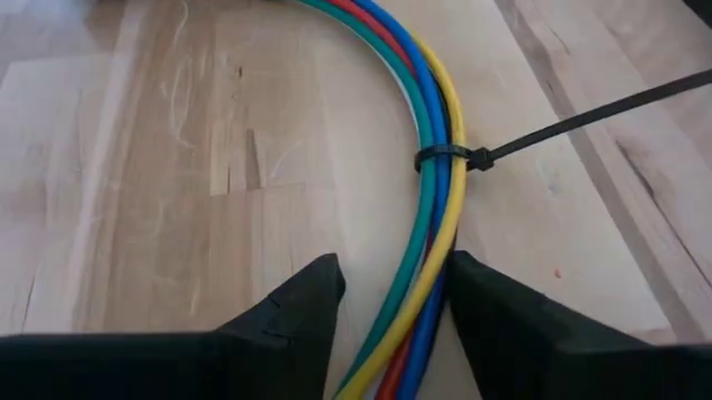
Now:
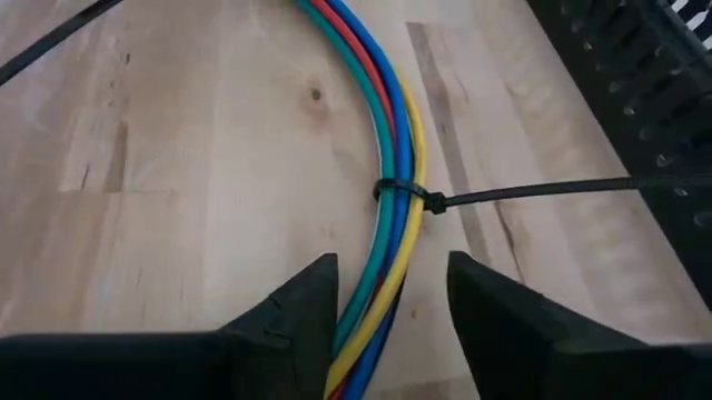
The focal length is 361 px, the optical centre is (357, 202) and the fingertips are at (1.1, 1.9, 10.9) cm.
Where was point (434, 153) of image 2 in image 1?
[542, 113]
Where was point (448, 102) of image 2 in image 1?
[549, 58]
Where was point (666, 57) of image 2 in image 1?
out of view
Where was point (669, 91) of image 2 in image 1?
out of view
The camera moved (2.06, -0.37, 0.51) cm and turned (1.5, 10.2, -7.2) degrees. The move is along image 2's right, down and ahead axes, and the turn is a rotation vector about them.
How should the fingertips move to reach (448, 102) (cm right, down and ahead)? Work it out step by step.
Match in image 1: (549, 58)
Lens distortion: small
Without the rotation = (549, 58) rotated by (-1.5, -10.2, 7.2) degrees = (486, 98)
Parallax in x = 486 - 448 = 38 px
Pixels from centre = 486 - 357 = 129 px
Depth = (focal length × move right - pixels from centre × move ahead) / parallax = (361 × 2.06 - 129 × 0.51) / 38 = (743.66 - 65.79) / 38 = 677.87 / 38 = 17.8 cm
Right of the camera = (x - centre x) × depth / focal length = (448 - 357) × 17.8 / 361 = 4.5 cm
Down from the camera = (y - centre y) × depth / focal length = (102 - 202) × 17.8 / 361 = -4.9 cm
From the fingertips = (right, down, depth) - fingertips = (4.5, -4.9, 17.8) - (1.1, 1.9, 10.9) = (3.4, -6.8, 6.9) cm
Would closing now pinch that exact spot? no
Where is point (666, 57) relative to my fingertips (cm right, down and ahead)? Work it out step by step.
Match in image 1: out of view, so can't triangulate
Depth ≈ 15.4 cm
Right of the camera ≈ 13.4 cm
Down from the camera ≈ -6.3 cm
From the fingertips = (right, down, depth) - fingertips = (13.4, -6.3, 15.4) - (1.1, 1.9, 10.9) = (12.3, -8.2, 4.5) cm
Would closing now pinch that exact spot? no
